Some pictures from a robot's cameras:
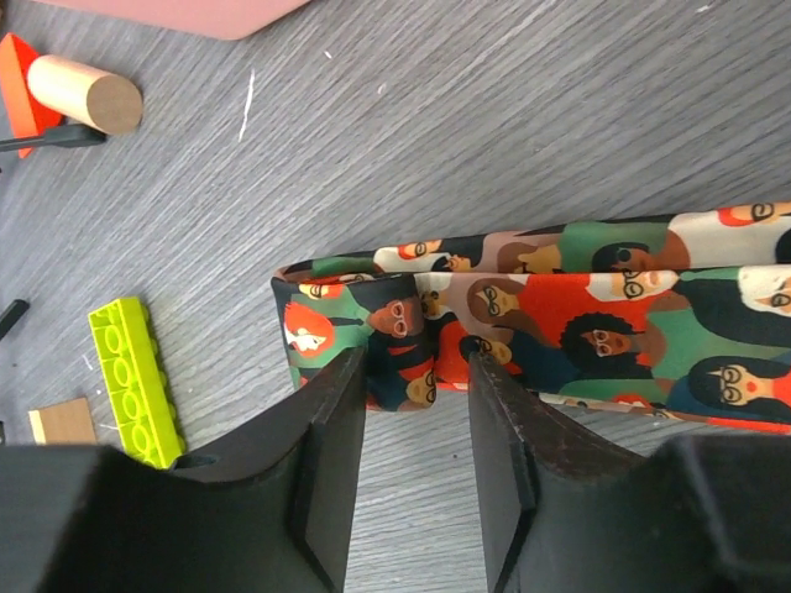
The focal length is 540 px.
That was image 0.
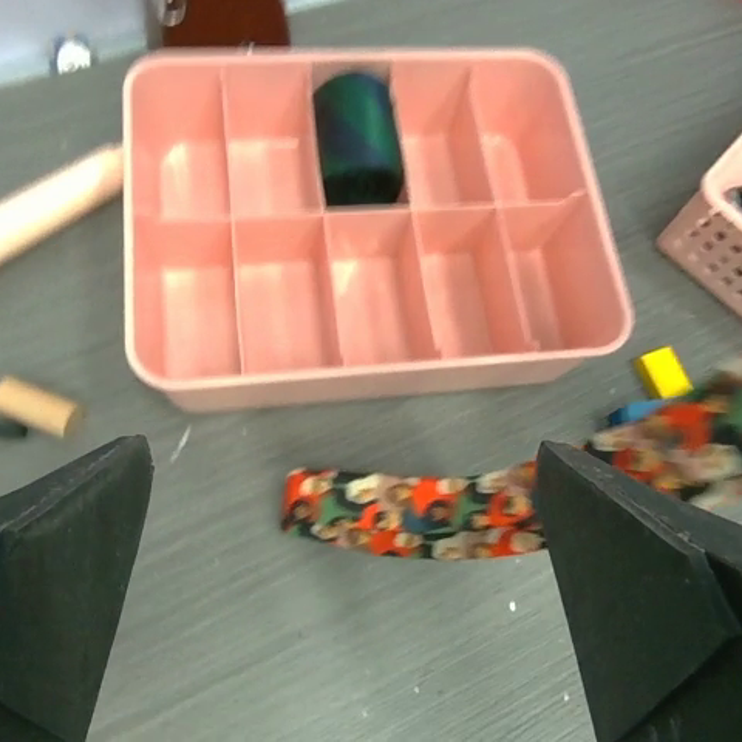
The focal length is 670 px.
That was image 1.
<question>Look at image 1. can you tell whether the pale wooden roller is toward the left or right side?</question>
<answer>left</answer>
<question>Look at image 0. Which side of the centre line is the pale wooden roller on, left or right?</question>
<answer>left</answer>
